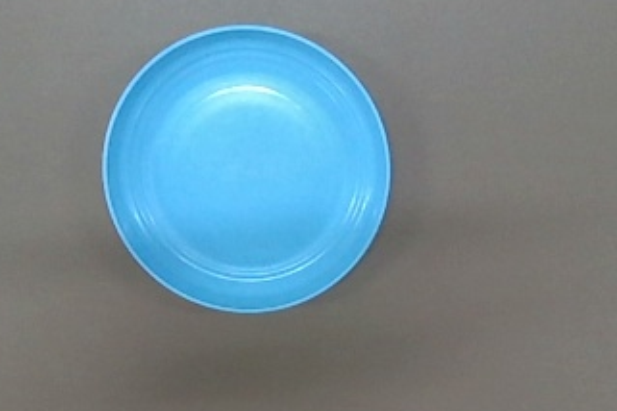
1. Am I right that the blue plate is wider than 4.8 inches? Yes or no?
yes
